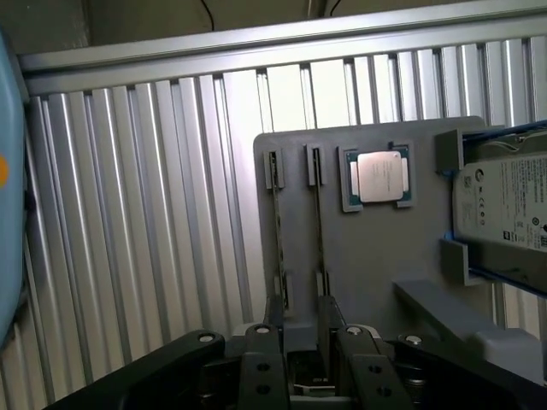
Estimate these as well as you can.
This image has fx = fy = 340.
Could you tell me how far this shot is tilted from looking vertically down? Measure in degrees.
about 2°
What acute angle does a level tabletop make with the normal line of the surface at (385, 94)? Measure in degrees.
about 90°
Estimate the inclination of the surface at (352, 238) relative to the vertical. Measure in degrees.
about 89°
